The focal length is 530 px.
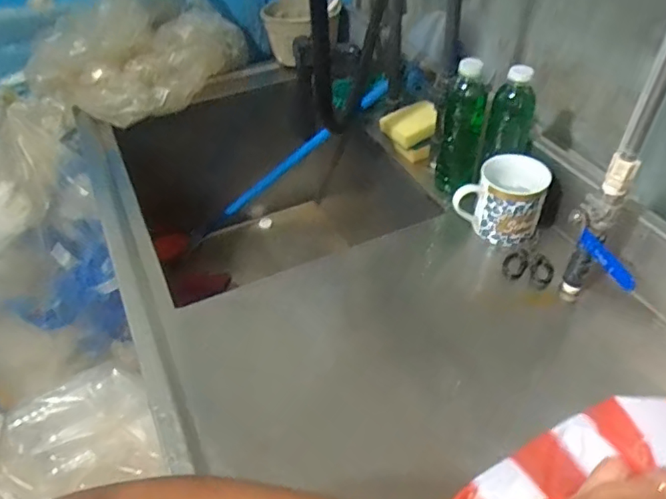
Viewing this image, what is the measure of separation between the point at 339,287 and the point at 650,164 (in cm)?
45.5

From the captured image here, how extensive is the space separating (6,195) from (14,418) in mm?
462

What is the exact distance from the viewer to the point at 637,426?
33.4 cm

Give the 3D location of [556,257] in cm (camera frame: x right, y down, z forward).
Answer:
(31.7, 1.1, 75.3)

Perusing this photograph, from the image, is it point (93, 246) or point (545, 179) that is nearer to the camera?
point (545, 179)

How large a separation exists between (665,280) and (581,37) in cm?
39.0

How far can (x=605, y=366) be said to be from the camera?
0.67 metres

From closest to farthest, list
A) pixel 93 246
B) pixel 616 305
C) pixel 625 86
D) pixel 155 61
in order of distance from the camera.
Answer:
pixel 616 305
pixel 625 86
pixel 155 61
pixel 93 246

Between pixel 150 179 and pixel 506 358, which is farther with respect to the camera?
pixel 150 179

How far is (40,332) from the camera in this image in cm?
130.0

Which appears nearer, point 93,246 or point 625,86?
point 625,86

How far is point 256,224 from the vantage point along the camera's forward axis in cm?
131.0

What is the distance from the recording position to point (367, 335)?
0.73m

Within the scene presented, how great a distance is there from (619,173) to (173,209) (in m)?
0.94

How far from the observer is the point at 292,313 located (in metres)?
0.73

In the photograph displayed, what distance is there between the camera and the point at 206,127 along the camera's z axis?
3.721 ft

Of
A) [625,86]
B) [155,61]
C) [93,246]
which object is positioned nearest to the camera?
[625,86]

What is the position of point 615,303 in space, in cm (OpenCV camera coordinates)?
(35.7, 6.9, 66.9)

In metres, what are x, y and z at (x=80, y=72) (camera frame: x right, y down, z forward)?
(-0.490, -0.344, 1.029)

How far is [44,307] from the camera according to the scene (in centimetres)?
123.2

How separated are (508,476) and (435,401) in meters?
0.41

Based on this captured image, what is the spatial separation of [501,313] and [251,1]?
924mm

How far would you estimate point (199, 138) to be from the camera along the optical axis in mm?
1143
